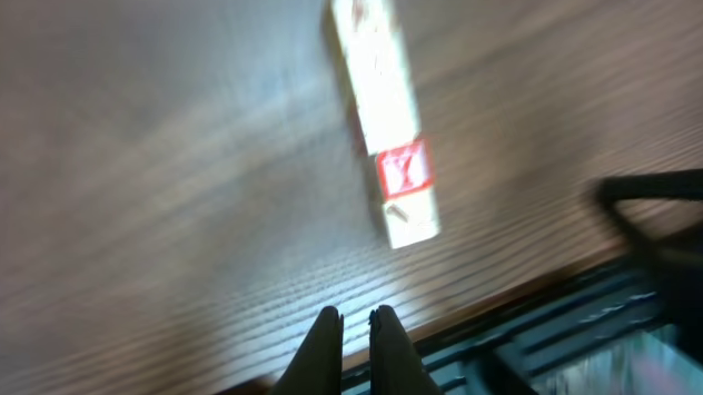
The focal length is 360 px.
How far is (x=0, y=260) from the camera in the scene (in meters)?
0.203

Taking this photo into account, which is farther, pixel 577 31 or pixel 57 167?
pixel 577 31

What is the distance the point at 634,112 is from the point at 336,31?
24.6 centimetres

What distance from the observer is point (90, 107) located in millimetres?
203

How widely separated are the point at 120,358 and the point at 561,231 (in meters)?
0.326

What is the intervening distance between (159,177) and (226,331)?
4.22 inches

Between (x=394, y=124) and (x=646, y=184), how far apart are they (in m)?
0.129

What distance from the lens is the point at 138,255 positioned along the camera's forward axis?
8.62 inches

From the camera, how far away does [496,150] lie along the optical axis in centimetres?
26.4

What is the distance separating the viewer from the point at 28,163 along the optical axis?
0.657 feet

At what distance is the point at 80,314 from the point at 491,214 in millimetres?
279

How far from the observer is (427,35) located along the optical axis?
24.1 centimetres

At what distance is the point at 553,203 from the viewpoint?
280mm

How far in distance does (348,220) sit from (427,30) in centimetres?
13.8

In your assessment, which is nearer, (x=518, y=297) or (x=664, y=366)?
(x=518, y=297)

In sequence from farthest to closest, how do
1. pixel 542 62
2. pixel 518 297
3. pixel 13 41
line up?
pixel 518 297, pixel 542 62, pixel 13 41

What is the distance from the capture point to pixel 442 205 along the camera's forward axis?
26.0 centimetres

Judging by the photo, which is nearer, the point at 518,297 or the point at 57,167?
the point at 57,167

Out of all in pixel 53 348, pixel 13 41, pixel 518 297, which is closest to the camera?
pixel 13 41

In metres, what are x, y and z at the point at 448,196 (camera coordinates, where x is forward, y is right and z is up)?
(0.260, 0.070, 0.001)

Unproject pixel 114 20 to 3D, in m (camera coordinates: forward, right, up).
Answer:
(0.201, -0.133, 0.099)

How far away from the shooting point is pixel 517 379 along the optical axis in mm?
249

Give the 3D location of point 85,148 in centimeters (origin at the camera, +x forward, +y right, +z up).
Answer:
(20.5, -15.3, 2.8)
